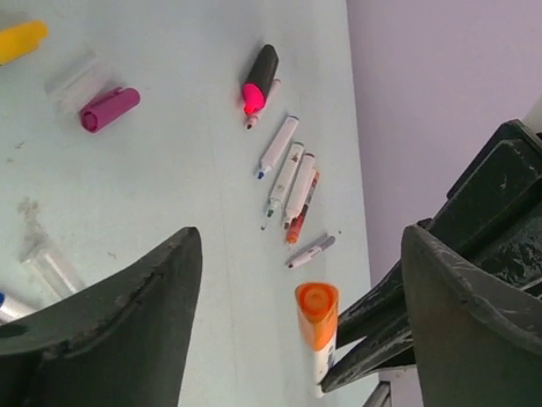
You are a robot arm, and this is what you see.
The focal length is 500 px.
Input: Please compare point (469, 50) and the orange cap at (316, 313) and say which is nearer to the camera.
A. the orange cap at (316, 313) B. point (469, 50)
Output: A
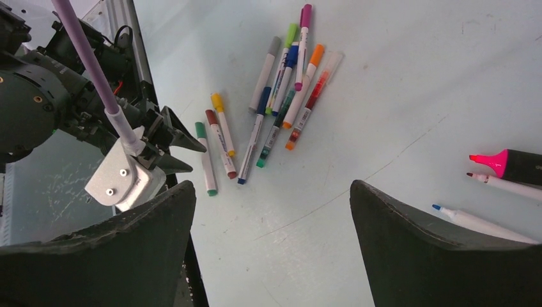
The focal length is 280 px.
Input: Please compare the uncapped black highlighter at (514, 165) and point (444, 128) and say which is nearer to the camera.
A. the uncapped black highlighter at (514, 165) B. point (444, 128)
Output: A
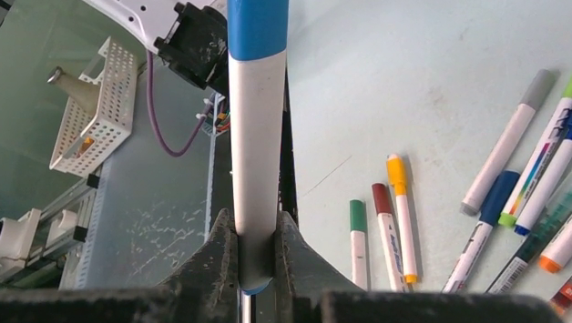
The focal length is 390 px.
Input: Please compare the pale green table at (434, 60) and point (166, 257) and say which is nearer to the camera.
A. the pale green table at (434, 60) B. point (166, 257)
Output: A
